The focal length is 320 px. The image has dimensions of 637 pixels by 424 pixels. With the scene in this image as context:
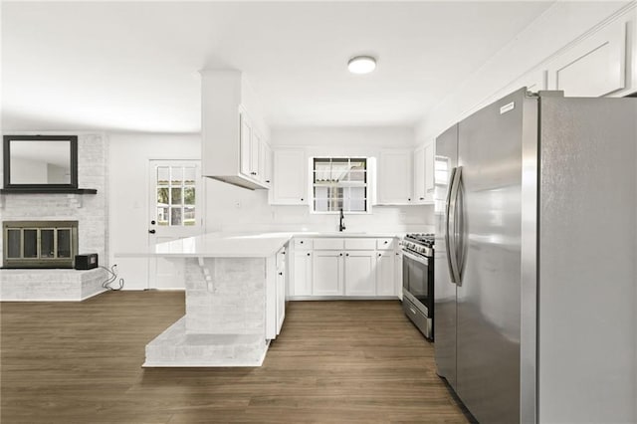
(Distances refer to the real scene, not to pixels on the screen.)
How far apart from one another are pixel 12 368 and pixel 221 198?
300 centimetres

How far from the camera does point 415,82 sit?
3033 millimetres

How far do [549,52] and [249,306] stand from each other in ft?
9.07

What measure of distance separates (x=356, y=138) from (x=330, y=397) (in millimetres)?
3544

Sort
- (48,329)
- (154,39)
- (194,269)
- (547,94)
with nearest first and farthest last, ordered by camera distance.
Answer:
(547,94) → (154,39) → (194,269) → (48,329)

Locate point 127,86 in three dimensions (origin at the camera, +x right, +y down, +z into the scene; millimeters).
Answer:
(-1893, -1250, 3135)

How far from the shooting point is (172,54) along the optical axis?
2473 mm

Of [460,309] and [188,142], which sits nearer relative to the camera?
[460,309]

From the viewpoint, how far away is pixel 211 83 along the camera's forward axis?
2777 millimetres

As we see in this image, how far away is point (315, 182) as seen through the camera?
4875 mm

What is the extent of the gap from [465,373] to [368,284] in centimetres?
236

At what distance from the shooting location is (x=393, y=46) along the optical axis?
92.4 inches

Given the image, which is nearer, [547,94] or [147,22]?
[547,94]

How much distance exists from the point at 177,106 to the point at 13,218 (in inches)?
131

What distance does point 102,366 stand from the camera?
2496mm

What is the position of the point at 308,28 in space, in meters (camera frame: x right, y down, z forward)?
(-0.07, -1.23, 2.11)

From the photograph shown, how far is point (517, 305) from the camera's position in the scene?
1396mm

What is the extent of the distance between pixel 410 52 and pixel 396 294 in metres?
2.92

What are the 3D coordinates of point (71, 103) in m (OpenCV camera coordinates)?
(-2.84, -1.25, 3.62)

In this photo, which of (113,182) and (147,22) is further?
(113,182)

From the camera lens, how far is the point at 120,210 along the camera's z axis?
4973 mm

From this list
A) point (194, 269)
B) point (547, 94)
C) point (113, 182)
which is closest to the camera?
point (547, 94)

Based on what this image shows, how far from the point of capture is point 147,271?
196 inches
